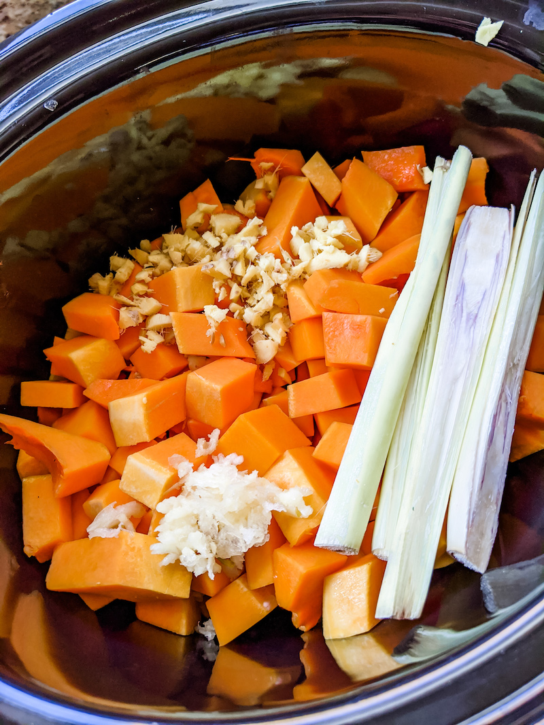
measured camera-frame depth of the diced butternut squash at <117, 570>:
0.212 metres
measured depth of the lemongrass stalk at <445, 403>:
0.216 metres
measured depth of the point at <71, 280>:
0.262 metres
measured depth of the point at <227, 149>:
0.264 metres
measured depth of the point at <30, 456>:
0.239 metres
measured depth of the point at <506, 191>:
0.245 metres
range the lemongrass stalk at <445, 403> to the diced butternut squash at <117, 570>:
0.130 metres
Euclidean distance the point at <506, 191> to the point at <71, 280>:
0.186 metres
